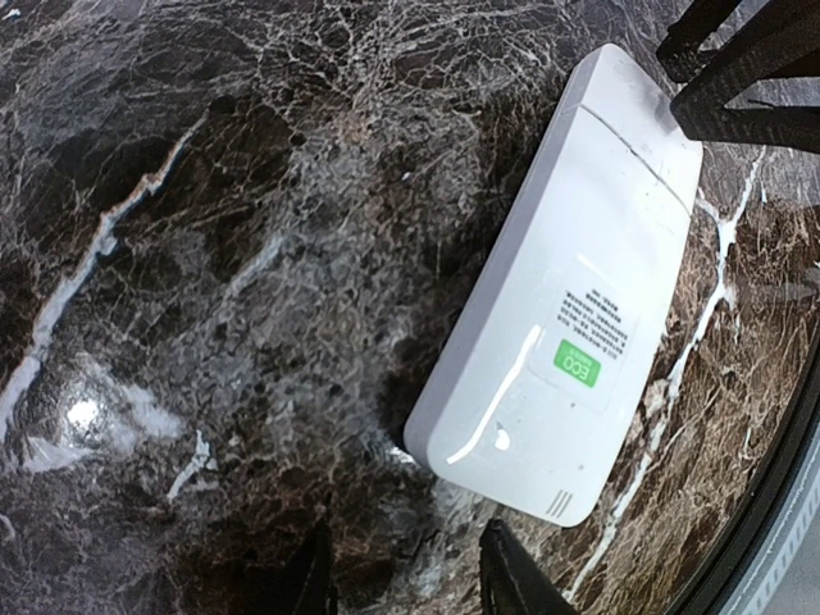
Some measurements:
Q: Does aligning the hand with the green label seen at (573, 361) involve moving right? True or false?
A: True
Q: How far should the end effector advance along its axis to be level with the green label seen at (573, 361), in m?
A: 0.022 m
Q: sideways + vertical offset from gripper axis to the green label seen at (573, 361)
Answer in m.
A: Right 0.038 m, then up 0.036 m
